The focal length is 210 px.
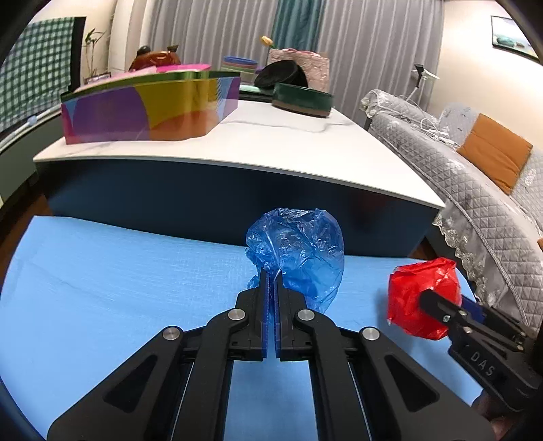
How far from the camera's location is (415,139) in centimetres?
81.9

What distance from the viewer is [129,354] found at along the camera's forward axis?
0.114 metres

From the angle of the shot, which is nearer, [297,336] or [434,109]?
[297,336]

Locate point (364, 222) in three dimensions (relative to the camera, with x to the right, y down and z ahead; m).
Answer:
(0.095, 0.001, 0.202)

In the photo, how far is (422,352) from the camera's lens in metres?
0.144

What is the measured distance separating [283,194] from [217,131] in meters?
0.117

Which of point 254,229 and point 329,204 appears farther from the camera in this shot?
point 329,204

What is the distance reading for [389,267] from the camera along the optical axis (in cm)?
22.6

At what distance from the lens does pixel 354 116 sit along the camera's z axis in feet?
5.721

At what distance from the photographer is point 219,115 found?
24.5 cm

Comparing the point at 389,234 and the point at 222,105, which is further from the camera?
the point at 222,105

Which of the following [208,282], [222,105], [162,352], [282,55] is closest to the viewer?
[162,352]

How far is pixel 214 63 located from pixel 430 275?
6.756 ft

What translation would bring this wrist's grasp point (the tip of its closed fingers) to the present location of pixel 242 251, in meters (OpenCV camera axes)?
(-0.030, -0.003, 0.085)

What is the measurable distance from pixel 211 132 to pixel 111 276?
0.194 meters

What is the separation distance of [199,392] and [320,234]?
4.06 inches

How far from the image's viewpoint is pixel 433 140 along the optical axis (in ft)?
2.887

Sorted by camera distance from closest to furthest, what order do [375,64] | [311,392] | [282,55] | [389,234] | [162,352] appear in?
[162,352] < [311,392] < [389,234] < [282,55] < [375,64]

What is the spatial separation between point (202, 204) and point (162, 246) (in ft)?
0.228

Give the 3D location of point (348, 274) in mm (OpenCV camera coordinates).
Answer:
(83, 58, 212)

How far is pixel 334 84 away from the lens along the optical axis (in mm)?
1559

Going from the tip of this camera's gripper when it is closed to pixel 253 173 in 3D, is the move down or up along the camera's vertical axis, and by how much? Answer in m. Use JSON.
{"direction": "up", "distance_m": 0.074}

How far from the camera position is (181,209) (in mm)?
194

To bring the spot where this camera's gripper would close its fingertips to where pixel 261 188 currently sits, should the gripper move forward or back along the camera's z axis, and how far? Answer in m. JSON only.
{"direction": "forward", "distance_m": 0.049}

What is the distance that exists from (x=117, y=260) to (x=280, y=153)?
20.6cm

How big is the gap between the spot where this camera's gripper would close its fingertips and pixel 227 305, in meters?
0.067

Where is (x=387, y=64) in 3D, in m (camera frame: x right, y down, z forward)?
(1.107, -1.513, 1.350)
